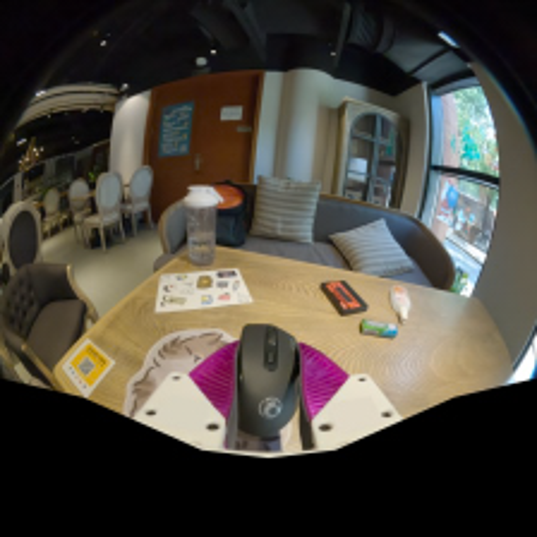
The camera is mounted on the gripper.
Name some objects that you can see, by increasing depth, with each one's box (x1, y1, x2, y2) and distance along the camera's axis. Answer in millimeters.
- brown animal print mat: [122, 328, 292, 451]; 325 mm
- green battery: [360, 319, 398, 338]; 399 mm
- clear plastic bottle: [185, 187, 223, 266]; 489 mm
- black and red box: [321, 280, 367, 316]; 503 mm
- sticker sheet: [156, 268, 252, 312]; 516 mm
- gray sofa: [153, 194, 455, 290]; 1139 mm
- striped pillow: [328, 218, 415, 276]; 1186 mm
- black backpack: [213, 180, 249, 247]; 1289 mm
- striped pillow: [249, 175, 321, 242]; 1377 mm

